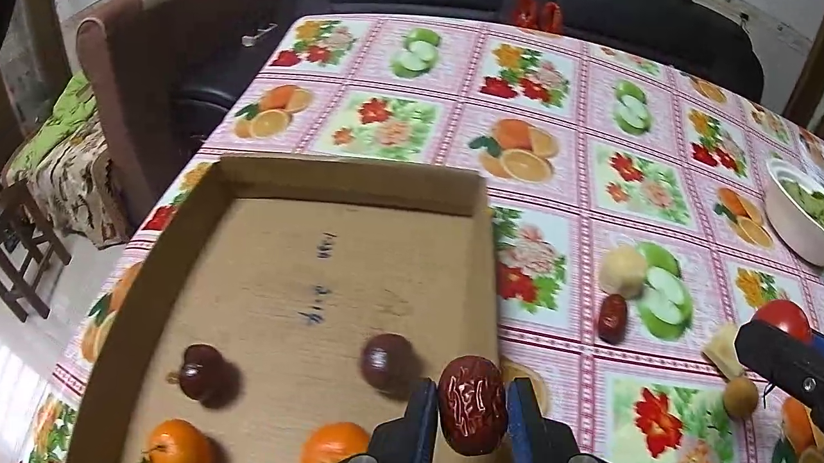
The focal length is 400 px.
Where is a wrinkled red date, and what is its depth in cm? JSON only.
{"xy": [471, 395], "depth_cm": 11.3}
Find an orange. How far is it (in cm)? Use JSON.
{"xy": [343, 439], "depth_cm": 14.8}
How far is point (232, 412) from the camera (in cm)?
17.1
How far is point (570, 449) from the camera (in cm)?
8.7
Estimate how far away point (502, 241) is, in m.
0.274
